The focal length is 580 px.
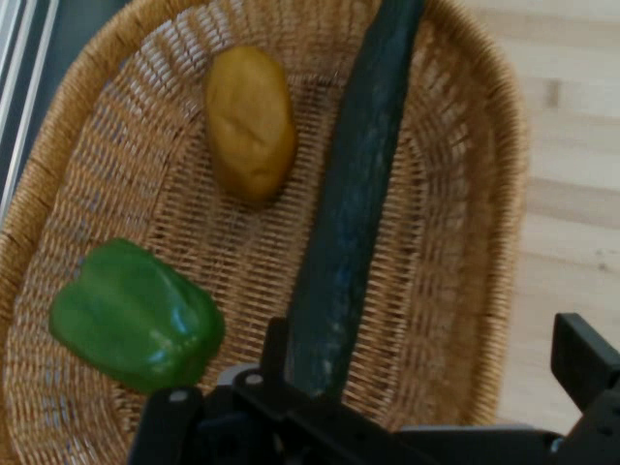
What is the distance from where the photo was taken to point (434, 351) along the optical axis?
318 millimetres

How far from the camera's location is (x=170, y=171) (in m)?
0.39

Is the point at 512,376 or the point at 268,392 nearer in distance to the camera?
the point at 268,392

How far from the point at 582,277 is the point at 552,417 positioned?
0.262ft

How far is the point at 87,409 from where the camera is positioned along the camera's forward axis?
335mm

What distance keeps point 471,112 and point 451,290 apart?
10.1cm

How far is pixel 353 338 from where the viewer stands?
30.2 centimetres

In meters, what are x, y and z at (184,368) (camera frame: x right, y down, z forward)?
(-0.064, 0.070, 0.301)

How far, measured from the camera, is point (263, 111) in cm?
32.8

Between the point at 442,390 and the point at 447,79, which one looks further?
the point at 447,79

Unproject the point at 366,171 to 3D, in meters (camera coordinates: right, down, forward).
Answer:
(0.029, -0.031, 0.304)

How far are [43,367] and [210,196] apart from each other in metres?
0.14

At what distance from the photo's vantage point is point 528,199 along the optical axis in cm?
35.5

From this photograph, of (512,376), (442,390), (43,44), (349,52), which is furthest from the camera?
(43,44)

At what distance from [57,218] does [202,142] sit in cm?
10.3

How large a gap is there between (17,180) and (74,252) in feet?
0.45

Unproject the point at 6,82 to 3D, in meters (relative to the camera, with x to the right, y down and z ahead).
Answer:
(-0.245, -0.120, 0.476)

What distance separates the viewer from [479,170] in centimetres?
32.5

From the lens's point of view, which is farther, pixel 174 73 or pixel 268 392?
pixel 174 73

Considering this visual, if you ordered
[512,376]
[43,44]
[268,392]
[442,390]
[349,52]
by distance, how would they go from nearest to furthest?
[268,392], [442,390], [512,376], [349,52], [43,44]

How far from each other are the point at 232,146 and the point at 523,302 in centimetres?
18.8

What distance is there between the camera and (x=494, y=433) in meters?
0.11

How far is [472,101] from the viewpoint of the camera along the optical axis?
0.33 meters
